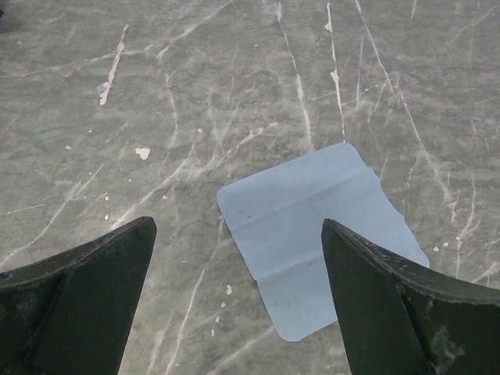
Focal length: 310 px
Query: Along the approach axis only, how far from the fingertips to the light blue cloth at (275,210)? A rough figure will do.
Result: 7 centimeters
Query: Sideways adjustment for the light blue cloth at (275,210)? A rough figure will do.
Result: Right by 2 centimeters
